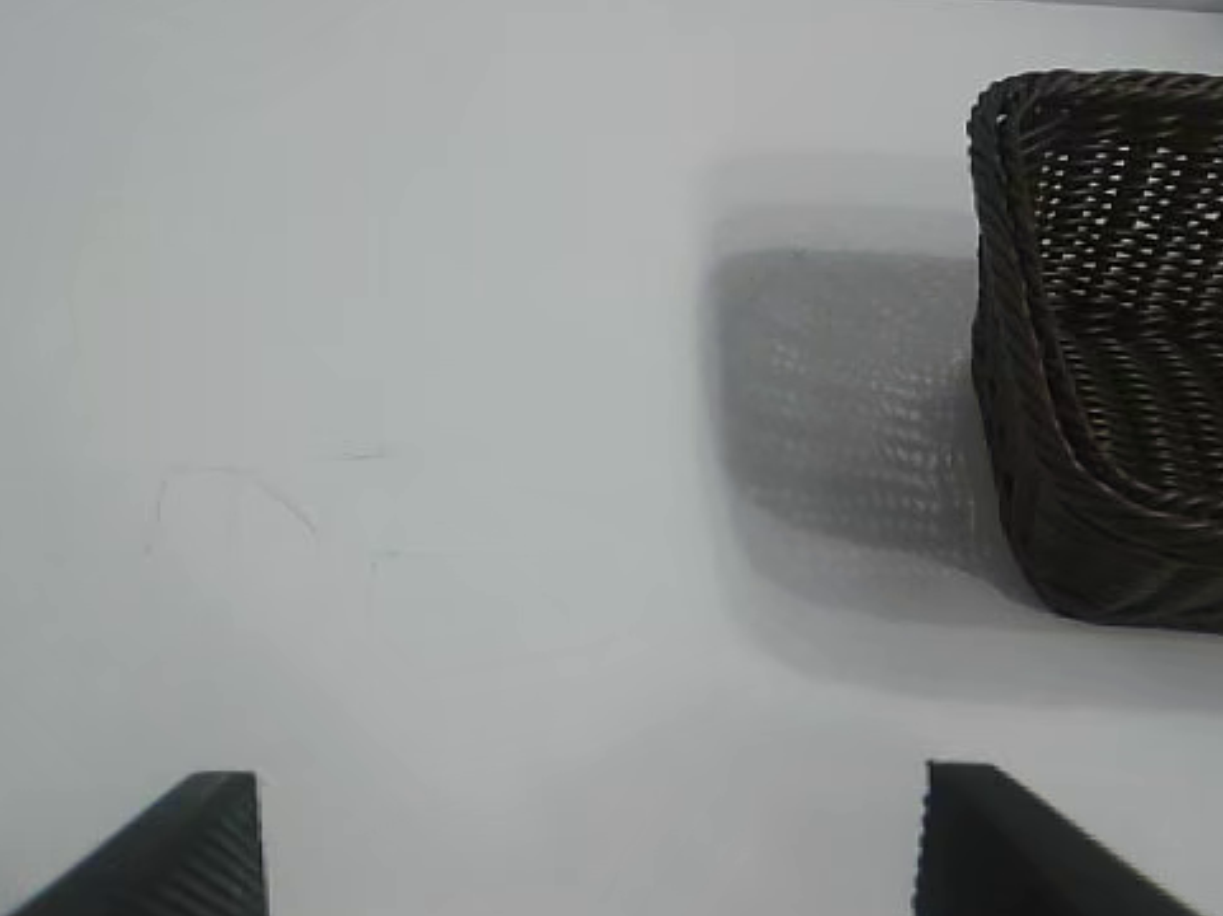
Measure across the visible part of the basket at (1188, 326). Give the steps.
Actual size ≈ 19.4 cm
Edge pixels: (1184, 75), (1184, 627)
Apparent size = 627 - 75 = 552 px
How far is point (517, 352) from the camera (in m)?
0.49
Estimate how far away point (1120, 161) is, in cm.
47.1
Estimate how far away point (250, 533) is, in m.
0.43
